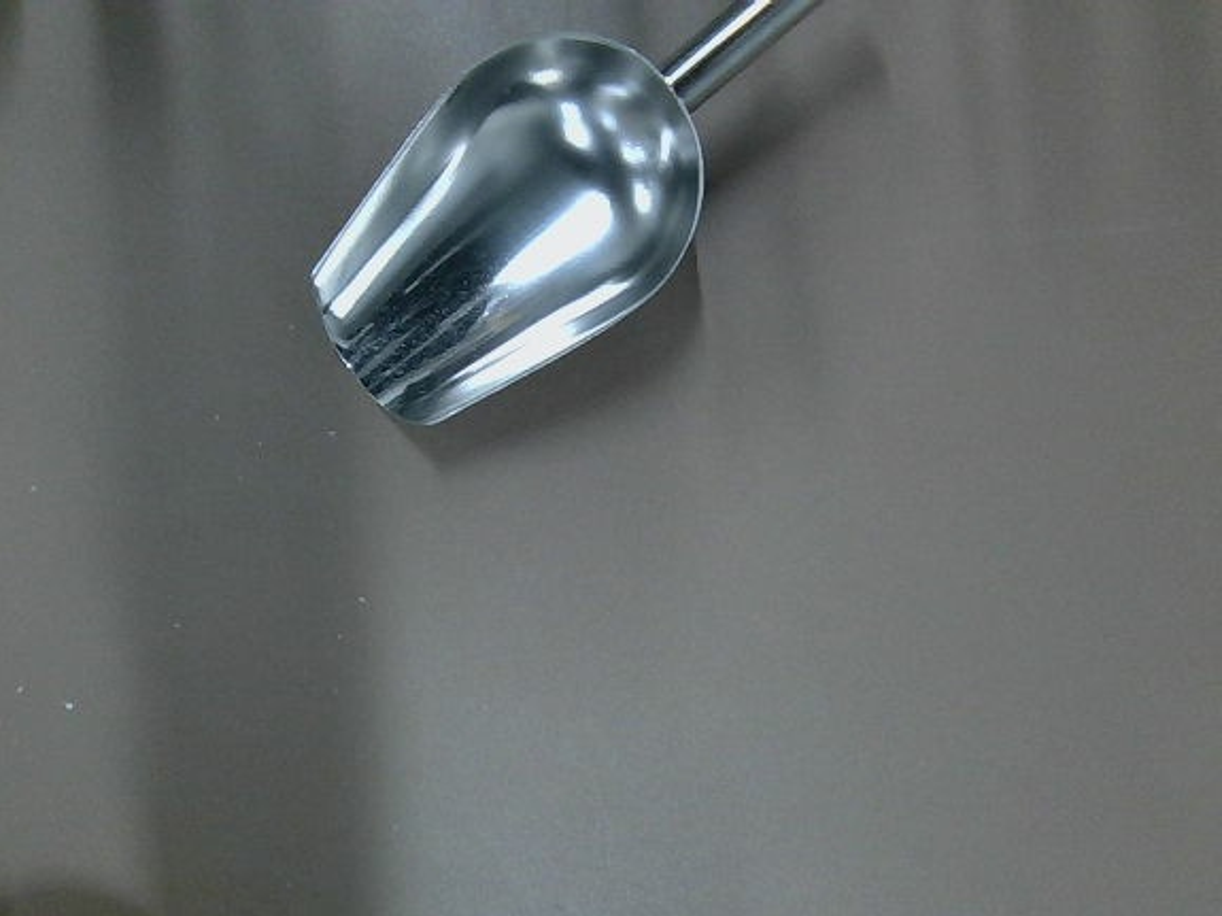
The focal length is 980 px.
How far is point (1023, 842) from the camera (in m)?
0.367
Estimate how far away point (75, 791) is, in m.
0.373
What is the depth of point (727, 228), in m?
0.365
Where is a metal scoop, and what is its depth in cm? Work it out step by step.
Position in the image: (534, 211)
Opposite edges: (469, 72), (669, 272)
Size in the image = √((669 − 469)² + (272 − 72)²) = 283 px
True size ≈ 9.4 cm
Depth = focal length × true size ÷ size in the image = 980 × 9.4 ÷ 283 = 32.6 cm
